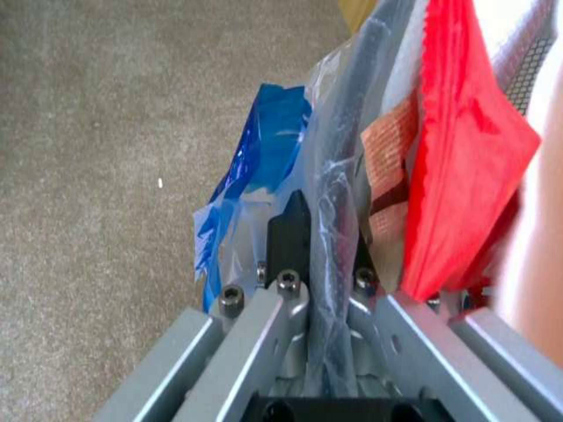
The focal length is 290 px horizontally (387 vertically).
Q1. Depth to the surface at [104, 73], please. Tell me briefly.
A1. Around 43.7 cm.

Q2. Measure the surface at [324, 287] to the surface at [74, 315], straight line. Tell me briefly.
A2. ~33.4 cm

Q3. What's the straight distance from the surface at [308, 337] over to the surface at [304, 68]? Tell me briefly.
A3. It's about 52.2 cm.

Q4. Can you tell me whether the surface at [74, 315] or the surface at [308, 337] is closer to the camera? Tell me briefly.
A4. The surface at [308, 337], it seems.

